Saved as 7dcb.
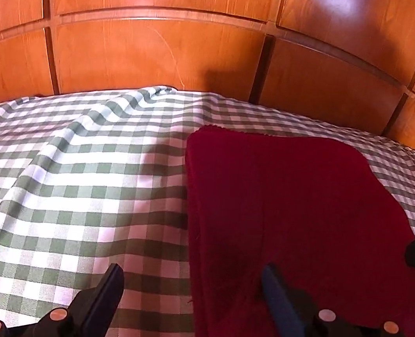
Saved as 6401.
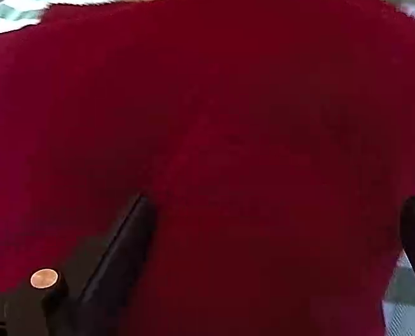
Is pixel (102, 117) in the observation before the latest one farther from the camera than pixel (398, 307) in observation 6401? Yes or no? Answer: Yes.
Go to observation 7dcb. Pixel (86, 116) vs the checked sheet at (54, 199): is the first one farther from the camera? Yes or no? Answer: Yes.
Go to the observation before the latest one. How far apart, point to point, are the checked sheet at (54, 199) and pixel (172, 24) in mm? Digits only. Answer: 352
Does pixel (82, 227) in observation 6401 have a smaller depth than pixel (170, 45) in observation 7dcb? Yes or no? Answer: Yes.
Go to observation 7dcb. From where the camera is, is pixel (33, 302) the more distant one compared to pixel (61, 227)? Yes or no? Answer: No.
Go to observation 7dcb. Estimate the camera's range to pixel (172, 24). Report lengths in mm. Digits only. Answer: 379
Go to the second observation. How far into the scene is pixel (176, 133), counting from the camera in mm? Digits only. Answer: 134
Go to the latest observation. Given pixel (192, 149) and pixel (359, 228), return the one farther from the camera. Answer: pixel (192, 149)
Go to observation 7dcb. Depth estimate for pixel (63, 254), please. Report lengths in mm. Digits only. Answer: 173
